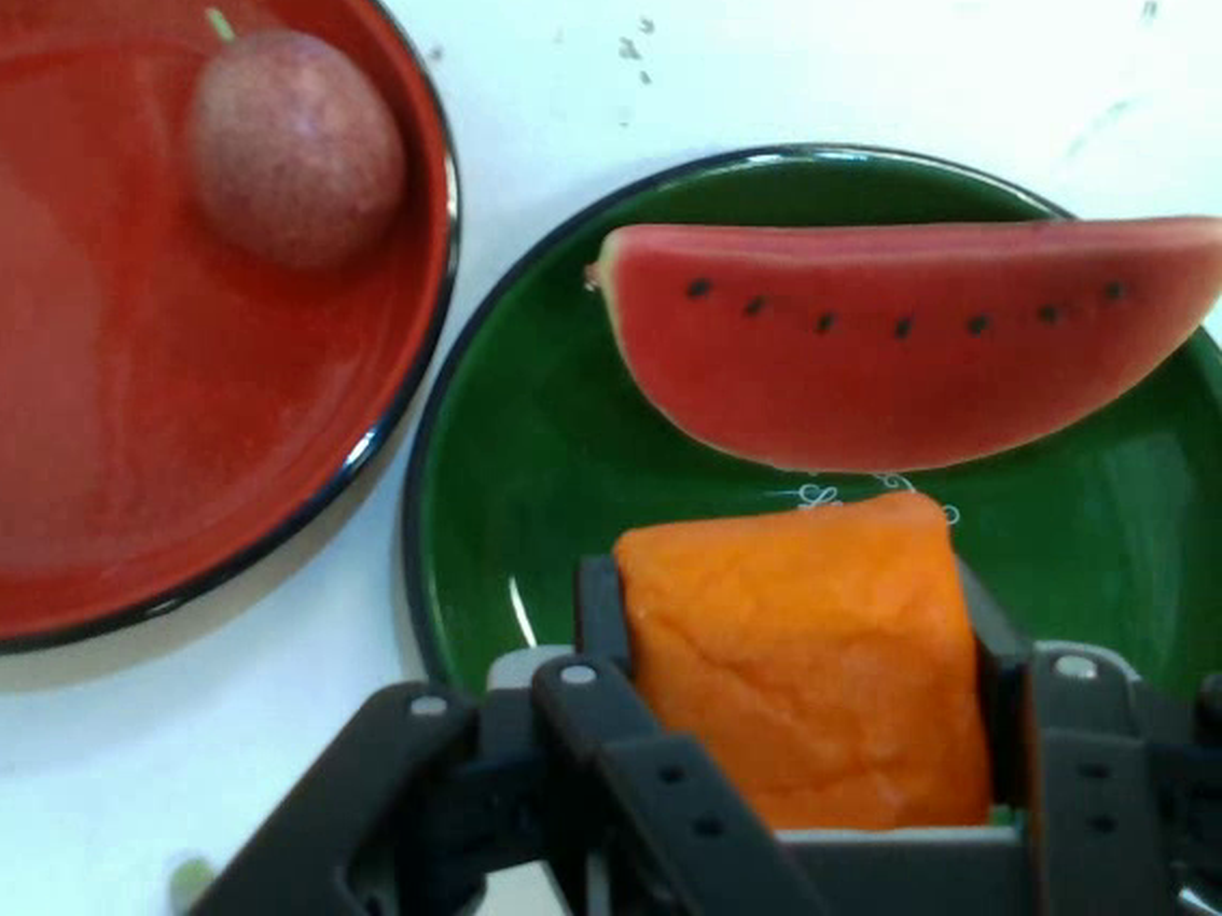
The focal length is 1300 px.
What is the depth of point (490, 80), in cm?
42.3
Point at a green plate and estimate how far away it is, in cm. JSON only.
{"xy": [1089, 529], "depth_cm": 35.6}
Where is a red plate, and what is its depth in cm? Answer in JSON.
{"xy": [98, 404], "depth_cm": 37.8}
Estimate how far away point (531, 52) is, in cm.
42.7
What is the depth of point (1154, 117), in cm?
41.0
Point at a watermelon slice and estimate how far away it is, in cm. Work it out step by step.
Position in the image: (923, 345)
Edge pixels: (622, 349), (1180, 342)
Apparent size = √((1180 - 622)² + (349 - 342)²) = 558 px
True size ≈ 13.8 cm
Distance from the camera = focal length × true size / apparent size = 1300 × 13.8 / 558 = 32.2 cm
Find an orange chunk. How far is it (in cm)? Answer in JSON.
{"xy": [802, 636], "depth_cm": 15.2}
